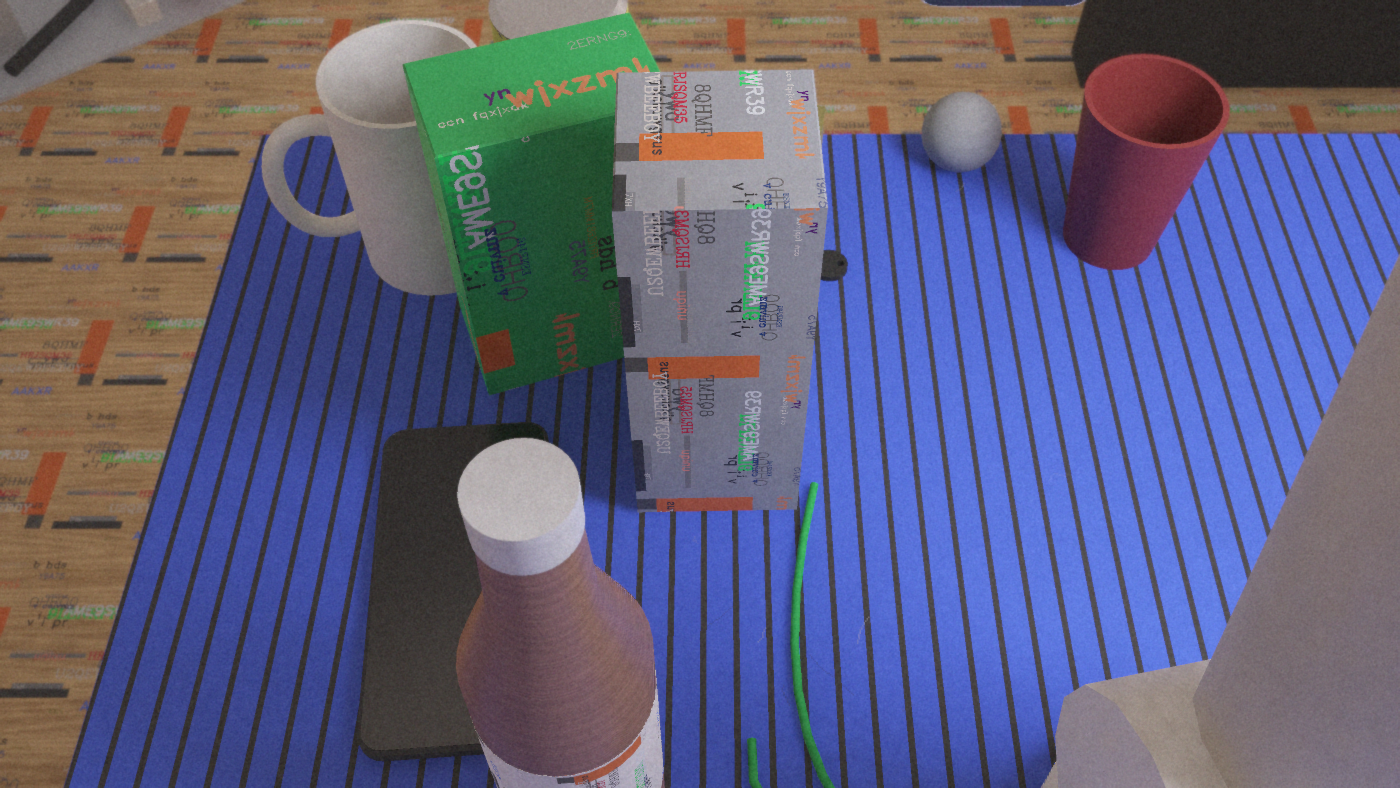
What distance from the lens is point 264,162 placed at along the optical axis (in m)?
0.606

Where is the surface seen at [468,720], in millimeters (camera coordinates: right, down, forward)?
(-93, 130, 516)

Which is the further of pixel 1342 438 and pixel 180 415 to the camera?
pixel 180 415

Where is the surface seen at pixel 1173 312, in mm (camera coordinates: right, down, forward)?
(239, -41, 651)

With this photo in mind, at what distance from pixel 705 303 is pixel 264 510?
0.247 metres

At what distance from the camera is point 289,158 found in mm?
722

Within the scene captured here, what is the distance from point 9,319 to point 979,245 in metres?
1.548

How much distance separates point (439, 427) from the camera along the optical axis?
602 millimetres

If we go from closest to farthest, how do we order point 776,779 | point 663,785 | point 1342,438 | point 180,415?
1. point 1342,438
2. point 663,785
3. point 776,779
4. point 180,415

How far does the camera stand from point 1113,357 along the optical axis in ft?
2.081

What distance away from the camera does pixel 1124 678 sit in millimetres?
408

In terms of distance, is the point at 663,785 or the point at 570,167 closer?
the point at 663,785

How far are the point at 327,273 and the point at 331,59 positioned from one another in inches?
4.66

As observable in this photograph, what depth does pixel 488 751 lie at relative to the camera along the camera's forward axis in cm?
40.3

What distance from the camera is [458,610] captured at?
0.545 meters

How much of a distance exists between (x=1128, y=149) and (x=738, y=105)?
23.0 cm

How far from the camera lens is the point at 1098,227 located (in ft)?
2.120

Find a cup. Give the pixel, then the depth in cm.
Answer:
(1129, 170), 60.5 cm
